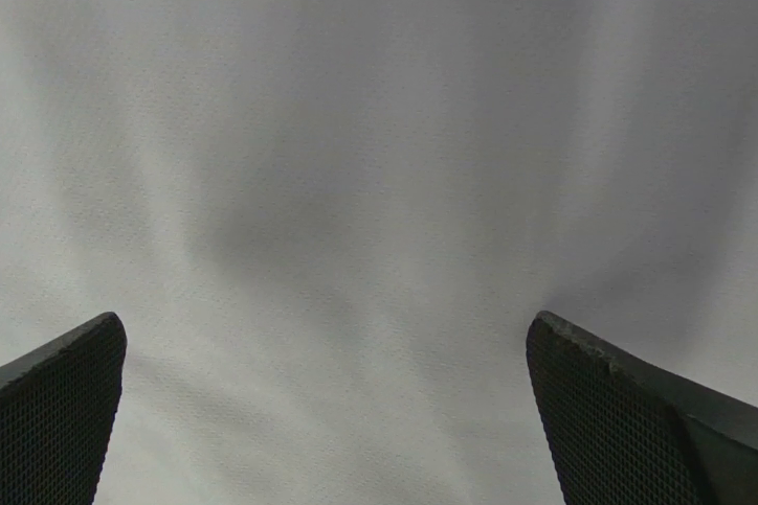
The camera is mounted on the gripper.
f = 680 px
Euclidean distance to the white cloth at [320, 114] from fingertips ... 45 mm.
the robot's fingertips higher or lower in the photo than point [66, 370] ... Higher.
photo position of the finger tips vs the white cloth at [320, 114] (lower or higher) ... Lower.
